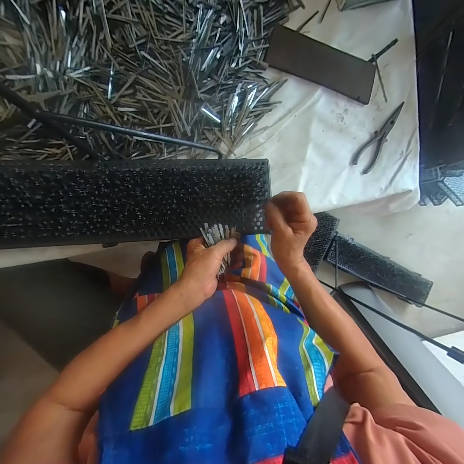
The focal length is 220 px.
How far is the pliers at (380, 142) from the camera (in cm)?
52.7
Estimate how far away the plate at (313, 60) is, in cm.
49.5
